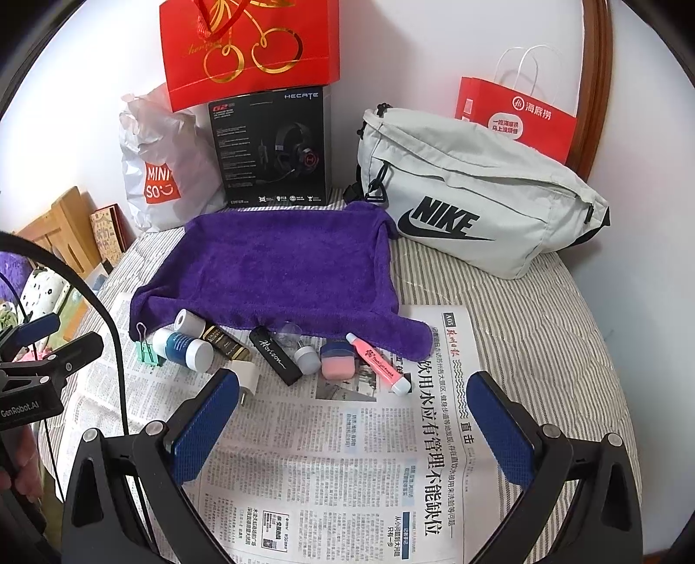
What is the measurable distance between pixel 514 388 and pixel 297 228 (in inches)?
15.26

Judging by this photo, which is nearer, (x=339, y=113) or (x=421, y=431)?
(x=421, y=431)

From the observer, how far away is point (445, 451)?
20.1 centimetres

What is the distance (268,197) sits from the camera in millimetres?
483

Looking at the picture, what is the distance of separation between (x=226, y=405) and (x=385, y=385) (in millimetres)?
194

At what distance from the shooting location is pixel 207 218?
0.42 metres

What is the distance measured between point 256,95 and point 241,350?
1.304 feet

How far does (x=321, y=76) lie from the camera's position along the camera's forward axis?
0.993 feet

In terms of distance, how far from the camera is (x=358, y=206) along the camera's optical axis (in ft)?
1.38

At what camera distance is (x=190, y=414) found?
0.07 metres

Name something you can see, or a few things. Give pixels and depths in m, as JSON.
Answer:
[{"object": "pink highlighter", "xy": [378, 363], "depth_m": 0.264}, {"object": "pink case", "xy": [338, 360], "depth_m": 0.262}, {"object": "towel", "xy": [278, 269], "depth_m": 0.367}, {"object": "red paper bag", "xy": [516, 116], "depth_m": 0.318}, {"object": "small capped bottle", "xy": [305, 357], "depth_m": 0.258}, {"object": "grey Nike bag", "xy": [473, 195], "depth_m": 0.320}]

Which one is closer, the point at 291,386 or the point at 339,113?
the point at 291,386

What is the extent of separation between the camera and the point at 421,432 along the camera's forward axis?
0.727 feet

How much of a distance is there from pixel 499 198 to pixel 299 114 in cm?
33.7

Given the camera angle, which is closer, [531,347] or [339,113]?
[531,347]

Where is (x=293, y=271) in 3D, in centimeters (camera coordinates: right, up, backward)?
(-8.3, 3.4, -36.5)

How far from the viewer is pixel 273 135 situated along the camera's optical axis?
38.7 cm

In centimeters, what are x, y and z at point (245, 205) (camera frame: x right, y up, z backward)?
(-22.2, 18.5, -49.7)
